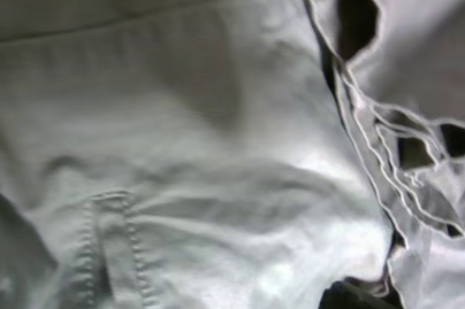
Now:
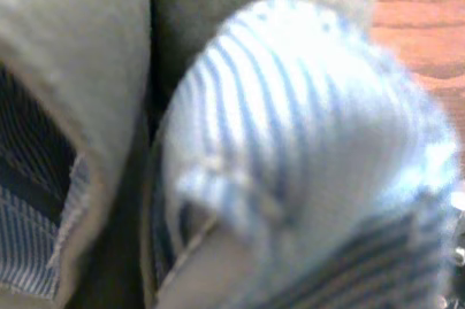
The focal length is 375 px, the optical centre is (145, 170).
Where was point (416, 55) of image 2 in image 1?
out of view
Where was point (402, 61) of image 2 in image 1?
out of view
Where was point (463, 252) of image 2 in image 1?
out of view
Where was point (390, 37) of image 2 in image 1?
out of view
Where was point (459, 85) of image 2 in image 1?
out of view
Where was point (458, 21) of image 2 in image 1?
out of view
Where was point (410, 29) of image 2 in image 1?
out of view
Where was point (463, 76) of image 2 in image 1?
out of view
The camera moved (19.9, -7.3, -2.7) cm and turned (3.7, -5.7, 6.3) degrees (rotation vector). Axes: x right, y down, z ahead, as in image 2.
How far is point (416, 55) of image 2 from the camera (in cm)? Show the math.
In image 1: out of view, so can't triangulate
Depth ~ 27.1 cm
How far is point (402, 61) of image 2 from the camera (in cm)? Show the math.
In image 1: out of view, so can't triangulate
Depth ~ 26.8 cm
